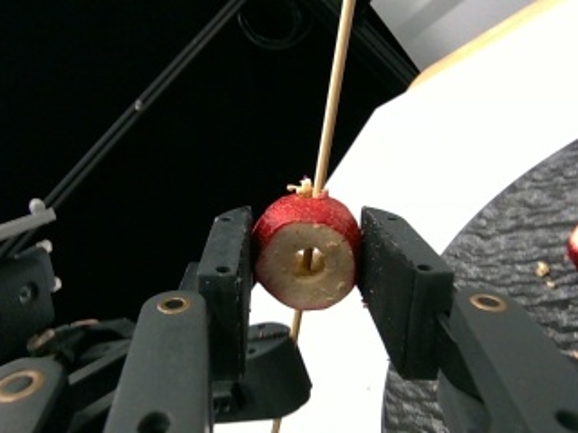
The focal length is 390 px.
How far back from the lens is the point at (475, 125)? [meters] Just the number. 0.315
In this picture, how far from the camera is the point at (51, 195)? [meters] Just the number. 1.060
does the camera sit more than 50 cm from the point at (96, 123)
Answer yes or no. Yes
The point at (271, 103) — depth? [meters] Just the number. 1.420
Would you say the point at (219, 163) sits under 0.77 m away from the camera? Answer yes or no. No
